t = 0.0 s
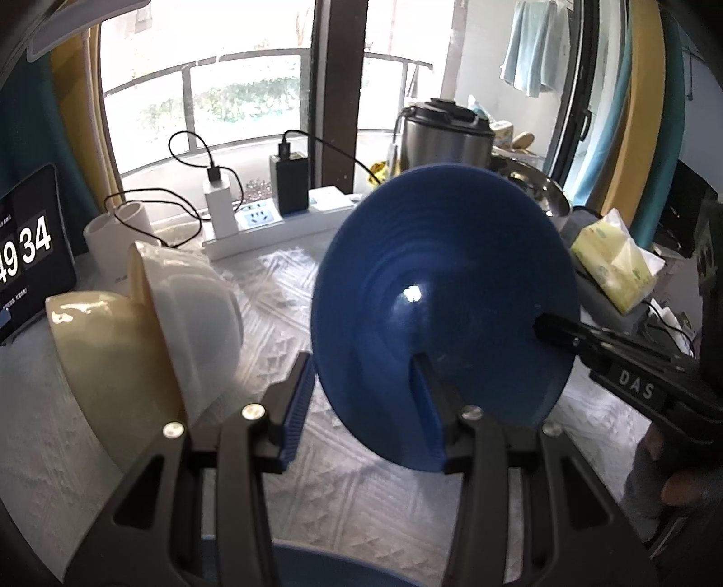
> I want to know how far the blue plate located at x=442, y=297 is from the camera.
0.179 m
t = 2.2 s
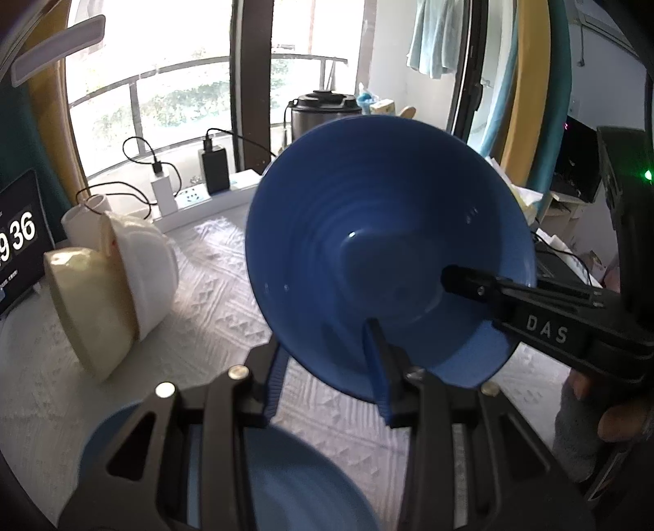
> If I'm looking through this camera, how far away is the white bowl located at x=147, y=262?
0.155 m
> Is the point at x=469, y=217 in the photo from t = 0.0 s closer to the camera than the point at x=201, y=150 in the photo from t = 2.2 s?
yes
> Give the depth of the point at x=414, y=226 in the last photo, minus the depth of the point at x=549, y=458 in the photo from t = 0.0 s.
0.131 m
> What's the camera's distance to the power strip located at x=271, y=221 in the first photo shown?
0.296 m
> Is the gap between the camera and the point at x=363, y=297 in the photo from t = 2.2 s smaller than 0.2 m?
yes
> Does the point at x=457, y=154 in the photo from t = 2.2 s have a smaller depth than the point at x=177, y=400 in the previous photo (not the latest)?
no
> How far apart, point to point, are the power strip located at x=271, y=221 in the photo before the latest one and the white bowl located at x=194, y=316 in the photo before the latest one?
0.200 m
